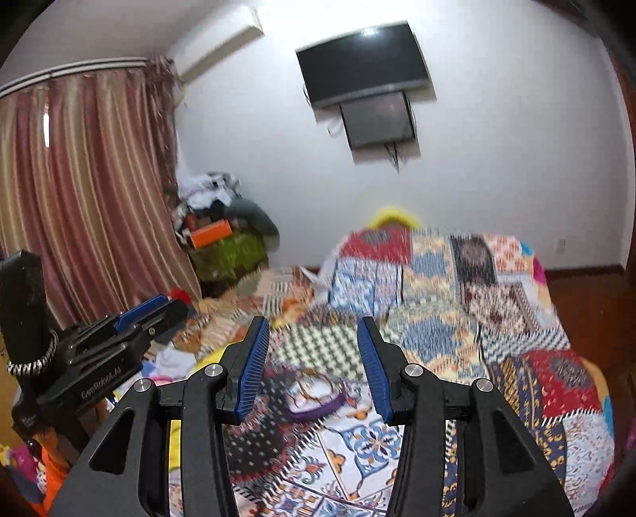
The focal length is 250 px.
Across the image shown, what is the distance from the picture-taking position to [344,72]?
3.613 feet

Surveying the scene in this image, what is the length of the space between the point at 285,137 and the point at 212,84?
2.841 feet

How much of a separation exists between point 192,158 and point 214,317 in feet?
5.343

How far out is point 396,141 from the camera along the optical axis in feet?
3.931

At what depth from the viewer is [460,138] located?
1079mm

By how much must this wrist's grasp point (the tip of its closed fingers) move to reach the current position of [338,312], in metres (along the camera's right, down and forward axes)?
(0.074, 0.096, 0.518)

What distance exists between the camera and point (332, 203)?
1.609 metres

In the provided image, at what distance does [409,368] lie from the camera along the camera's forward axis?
7.6cm

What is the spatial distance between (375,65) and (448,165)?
2.366ft

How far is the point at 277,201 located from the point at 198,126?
102.6cm

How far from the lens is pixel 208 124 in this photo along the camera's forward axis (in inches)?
66.06

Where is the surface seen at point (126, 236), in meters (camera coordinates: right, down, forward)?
(-1.349, -0.193, 1.430)

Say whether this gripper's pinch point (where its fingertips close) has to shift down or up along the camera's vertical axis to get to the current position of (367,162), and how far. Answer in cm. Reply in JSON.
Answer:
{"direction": "up", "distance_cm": 64.9}

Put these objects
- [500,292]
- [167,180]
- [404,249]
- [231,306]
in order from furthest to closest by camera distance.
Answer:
[167,180] → [231,306] → [404,249] → [500,292]

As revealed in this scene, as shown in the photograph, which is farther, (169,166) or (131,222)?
(169,166)

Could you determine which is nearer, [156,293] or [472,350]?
[472,350]

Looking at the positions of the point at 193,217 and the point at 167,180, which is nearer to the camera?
the point at 193,217

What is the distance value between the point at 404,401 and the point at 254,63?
197.9 cm

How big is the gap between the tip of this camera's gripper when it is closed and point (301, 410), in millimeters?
280

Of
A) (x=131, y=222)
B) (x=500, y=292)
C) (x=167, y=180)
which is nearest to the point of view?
(x=500, y=292)

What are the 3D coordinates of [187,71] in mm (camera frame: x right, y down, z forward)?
(-1034, -1618, 1410)

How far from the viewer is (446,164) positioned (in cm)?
118.8

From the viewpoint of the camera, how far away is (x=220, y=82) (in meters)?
1.466

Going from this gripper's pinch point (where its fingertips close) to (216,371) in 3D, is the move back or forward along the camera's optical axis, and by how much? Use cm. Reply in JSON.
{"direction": "back", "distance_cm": 5.4}

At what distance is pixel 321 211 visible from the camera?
1.668 m

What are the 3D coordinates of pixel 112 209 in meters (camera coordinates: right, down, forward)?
(-1.442, -0.390, 1.338)

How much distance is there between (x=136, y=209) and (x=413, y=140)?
1945 mm
